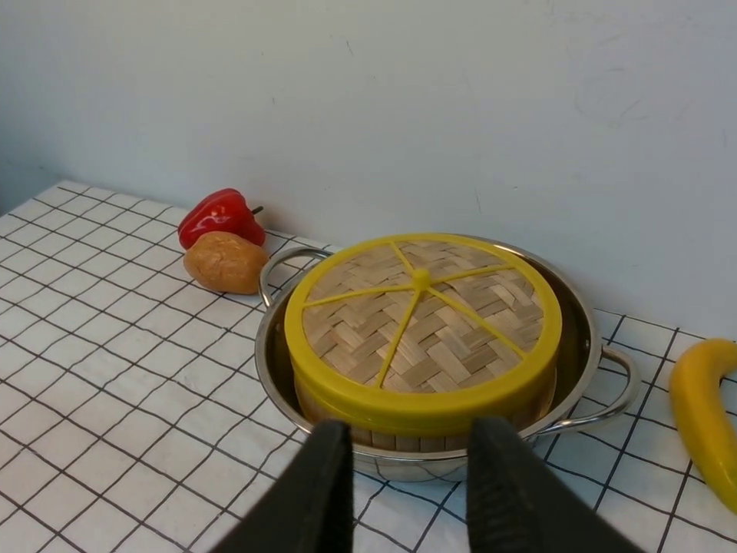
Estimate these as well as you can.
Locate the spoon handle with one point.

The camera can't see the spoon handle from here.

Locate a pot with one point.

column 582, row 337

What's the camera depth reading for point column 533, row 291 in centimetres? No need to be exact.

57 cm

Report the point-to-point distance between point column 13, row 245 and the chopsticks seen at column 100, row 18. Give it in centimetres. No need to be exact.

I can't find the chopsticks in this picture.

